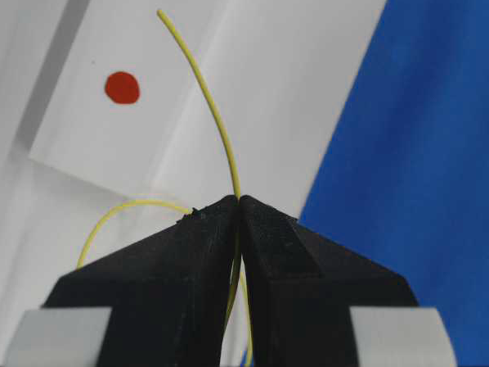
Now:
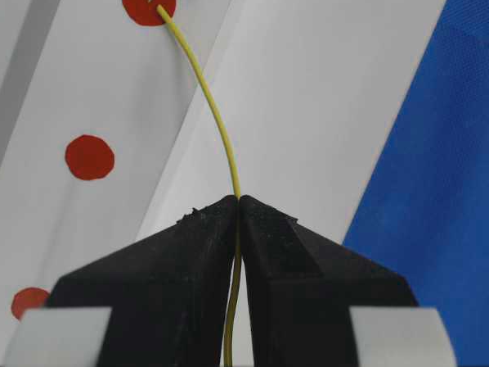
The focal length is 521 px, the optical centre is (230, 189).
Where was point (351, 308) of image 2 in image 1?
on the gripper
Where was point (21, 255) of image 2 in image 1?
[114, 44]
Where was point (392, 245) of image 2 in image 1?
[398, 77]
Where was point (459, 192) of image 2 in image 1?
[449, 36]
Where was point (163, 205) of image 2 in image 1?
[219, 24]
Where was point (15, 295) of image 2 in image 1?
[108, 77]
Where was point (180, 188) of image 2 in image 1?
[232, 12]
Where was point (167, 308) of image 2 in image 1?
on the gripper
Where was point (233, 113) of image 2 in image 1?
out of view
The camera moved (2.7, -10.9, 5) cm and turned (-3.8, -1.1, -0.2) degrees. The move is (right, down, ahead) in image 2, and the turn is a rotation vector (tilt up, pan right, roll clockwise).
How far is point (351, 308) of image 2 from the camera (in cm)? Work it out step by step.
Same point in image 1: it moves with the camera, so can't triangulate
Estimated depth: about 7.1 cm
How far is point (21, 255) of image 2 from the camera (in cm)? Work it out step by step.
Same point in image 1: (114, 44)
Lens distortion: small
With the camera's turn undone = (114, 44) rotated by (3.8, 1.1, 0.2) degrees = (123, 6)
Parallax in y = 6 - 255 = -249 px
Pixels from centre = 6 - 189 = -183 px
Depth = (focal length * move down - pixels from centre * move ahead) / parallax = (521 * (-10.9) - (-183) * 5) / (-249) = (-5678.9 - (-915)) / (-249) = -4763.9 / (-249) = 19.1 cm
